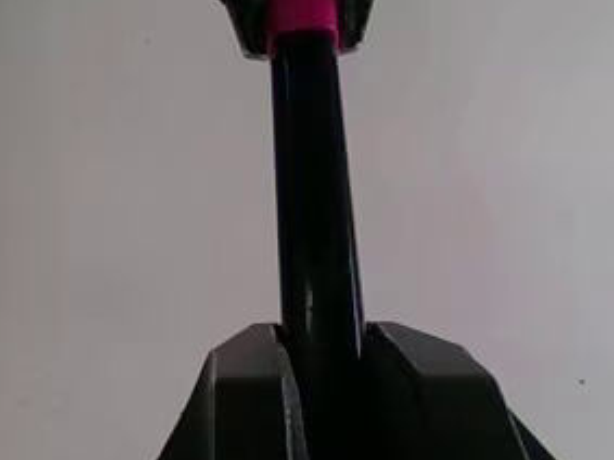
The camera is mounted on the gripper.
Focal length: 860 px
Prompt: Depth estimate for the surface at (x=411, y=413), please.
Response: That's 2.9 inches.

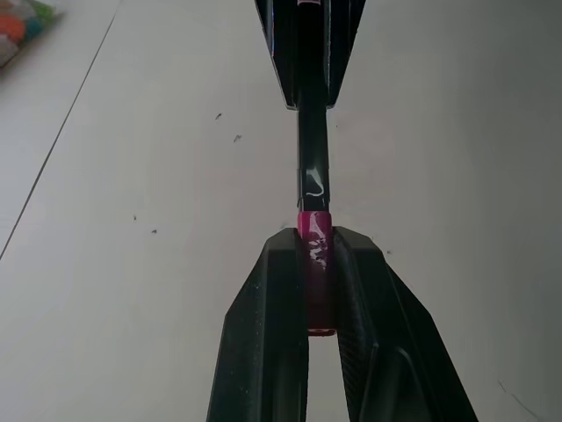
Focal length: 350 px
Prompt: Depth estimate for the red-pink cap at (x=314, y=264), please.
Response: That's 3.5 inches.

